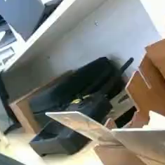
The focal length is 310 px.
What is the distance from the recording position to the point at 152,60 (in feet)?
0.931

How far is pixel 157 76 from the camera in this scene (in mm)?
285

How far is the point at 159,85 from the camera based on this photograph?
0.931 ft

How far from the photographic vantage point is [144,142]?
0.313 ft

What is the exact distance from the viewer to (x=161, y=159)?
0.324 ft
